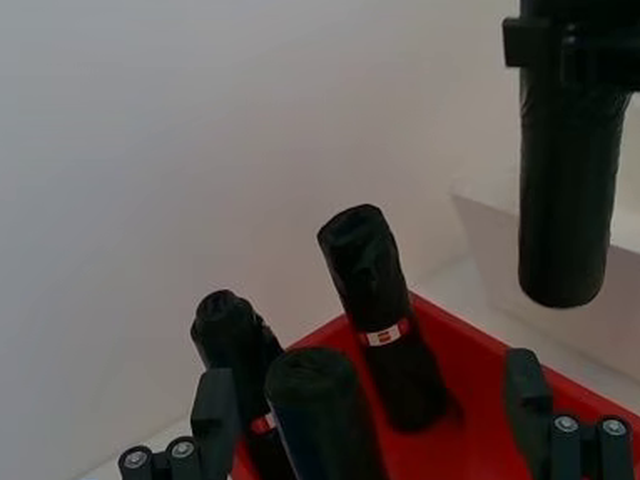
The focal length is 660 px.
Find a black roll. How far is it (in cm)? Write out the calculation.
Pixel: (326, 444)
Edge pixels: (287, 451), (372, 421)
Apparent size = sqrt((372 - 287)**2 + (451 - 421)**2) = 90 px
True size ~ 3.9 cm
Distance = focal length * true size / apparent size = 660 * 3.9 / 90 = 28.6 cm
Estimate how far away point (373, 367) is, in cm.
43.0
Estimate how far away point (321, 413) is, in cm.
27.2
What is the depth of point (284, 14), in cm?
52.4
